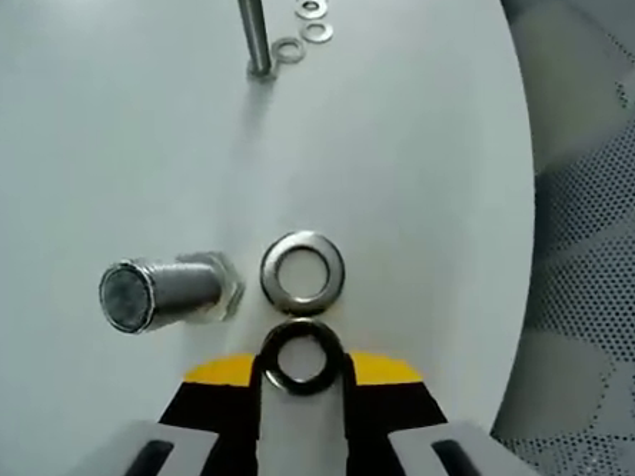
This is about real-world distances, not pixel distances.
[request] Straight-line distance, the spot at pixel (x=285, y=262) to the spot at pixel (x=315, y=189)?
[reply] 3.7cm.
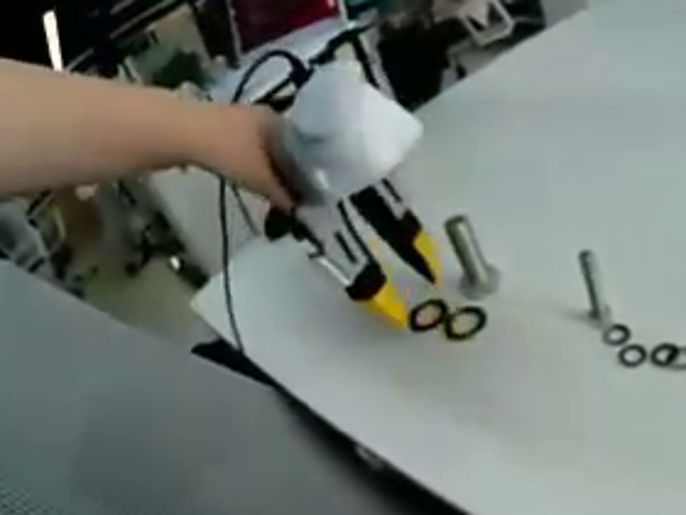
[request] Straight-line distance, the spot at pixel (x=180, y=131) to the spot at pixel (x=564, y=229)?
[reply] 32.2cm.
